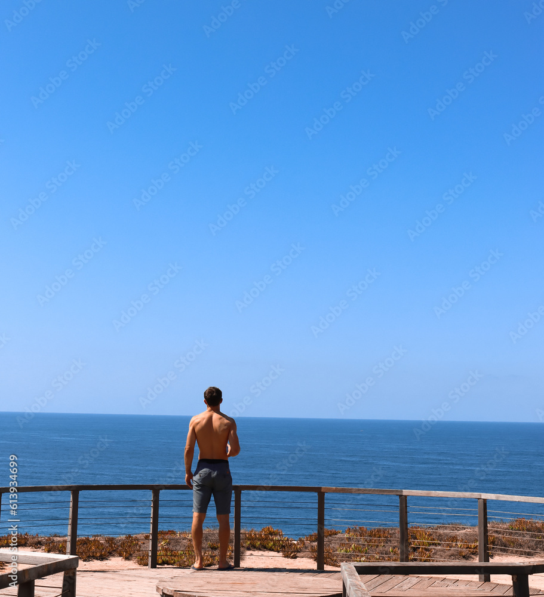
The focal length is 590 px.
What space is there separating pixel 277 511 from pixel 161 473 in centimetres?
2235

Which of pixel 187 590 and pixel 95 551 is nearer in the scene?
pixel 187 590

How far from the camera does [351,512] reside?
4666 centimetres

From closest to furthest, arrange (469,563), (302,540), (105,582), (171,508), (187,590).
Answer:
(469,563)
(187,590)
(105,582)
(302,540)
(171,508)

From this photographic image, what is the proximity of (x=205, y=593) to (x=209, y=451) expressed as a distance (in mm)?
1557

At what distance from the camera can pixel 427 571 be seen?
3324mm

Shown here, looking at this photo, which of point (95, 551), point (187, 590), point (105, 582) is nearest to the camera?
point (187, 590)

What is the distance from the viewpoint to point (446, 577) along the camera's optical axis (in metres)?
6.46

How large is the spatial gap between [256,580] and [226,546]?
797 millimetres

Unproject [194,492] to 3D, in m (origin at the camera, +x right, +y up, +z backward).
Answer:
(-0.85, -2.15, -6.52)

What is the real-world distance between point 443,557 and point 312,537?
2.79 meters

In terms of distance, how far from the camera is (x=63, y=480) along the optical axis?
60.8 m

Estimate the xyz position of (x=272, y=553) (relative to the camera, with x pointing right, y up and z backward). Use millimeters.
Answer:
(11, -4847, -11203)

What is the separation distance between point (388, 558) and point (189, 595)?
8.83 meters

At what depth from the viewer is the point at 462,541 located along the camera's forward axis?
49.6ft

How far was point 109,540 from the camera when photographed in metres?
13.4

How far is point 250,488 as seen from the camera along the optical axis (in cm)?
698

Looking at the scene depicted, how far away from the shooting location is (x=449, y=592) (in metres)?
5.59

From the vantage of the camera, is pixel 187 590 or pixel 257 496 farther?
pixel 257 496

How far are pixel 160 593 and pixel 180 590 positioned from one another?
0.29m

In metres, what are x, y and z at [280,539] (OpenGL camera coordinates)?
(0.17, -4.69, -11.49)

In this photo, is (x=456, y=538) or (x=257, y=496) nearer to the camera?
(x=456, y=538)

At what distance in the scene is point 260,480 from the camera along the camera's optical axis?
62.9 metres
